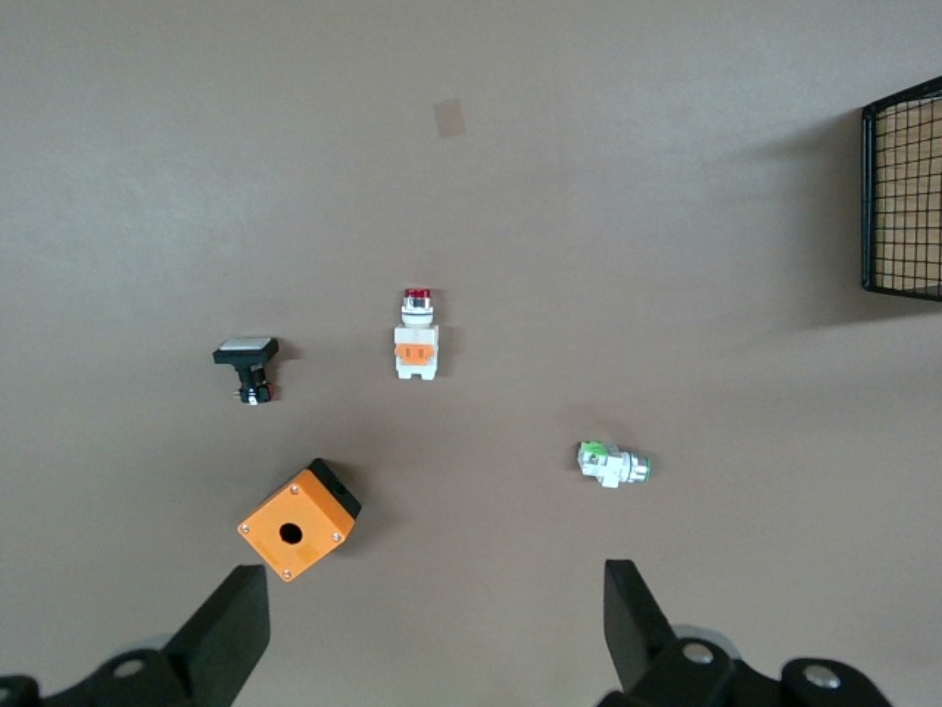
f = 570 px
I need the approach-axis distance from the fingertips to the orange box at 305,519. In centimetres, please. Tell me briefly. Close to 34.5cm.
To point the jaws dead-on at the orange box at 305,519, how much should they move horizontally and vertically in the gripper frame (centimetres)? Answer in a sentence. It's 14.5cm left and 11.3cm down.
